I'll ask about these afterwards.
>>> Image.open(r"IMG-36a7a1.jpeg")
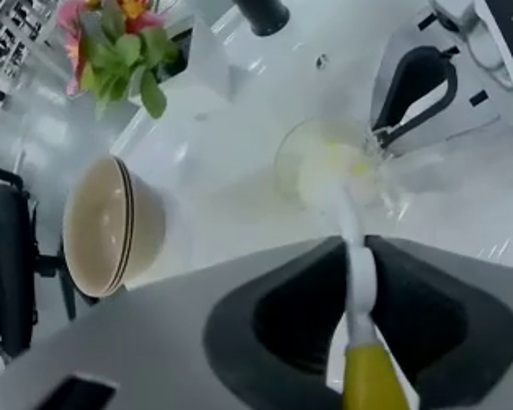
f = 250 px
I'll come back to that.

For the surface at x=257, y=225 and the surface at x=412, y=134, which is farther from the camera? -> surface at x=257, y=225
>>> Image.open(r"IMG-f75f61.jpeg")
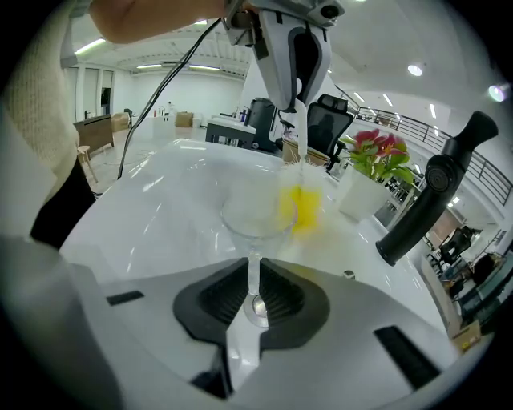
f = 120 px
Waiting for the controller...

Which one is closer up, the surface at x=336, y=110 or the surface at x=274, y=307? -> surface at x=274, y=307
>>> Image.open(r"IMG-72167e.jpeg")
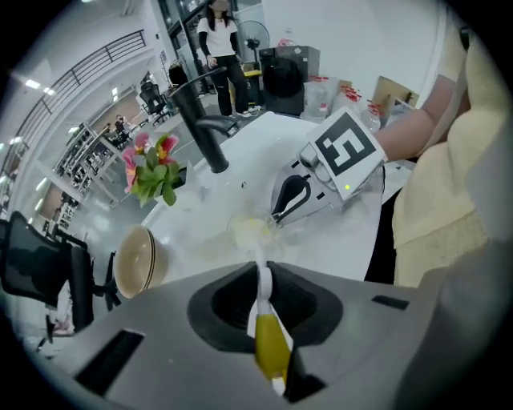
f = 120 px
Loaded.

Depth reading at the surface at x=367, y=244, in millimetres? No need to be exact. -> 148
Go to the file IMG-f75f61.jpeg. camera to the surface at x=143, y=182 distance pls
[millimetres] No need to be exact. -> 108
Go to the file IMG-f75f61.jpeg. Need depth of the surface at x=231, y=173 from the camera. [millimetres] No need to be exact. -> 185
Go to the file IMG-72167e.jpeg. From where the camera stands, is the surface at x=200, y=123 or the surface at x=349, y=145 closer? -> surface at x=349, y=145
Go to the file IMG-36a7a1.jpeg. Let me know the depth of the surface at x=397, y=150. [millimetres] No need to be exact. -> 164
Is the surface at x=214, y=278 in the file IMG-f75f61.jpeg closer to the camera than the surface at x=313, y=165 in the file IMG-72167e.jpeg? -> Yes.
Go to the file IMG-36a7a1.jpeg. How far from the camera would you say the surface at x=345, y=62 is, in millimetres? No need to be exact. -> 180
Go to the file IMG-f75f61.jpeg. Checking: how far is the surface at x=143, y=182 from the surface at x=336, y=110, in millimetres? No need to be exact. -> 1690
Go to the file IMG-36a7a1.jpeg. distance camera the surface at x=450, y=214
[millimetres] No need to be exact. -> 137
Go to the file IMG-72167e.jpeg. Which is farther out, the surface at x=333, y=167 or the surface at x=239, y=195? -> surface at x=239, y=195
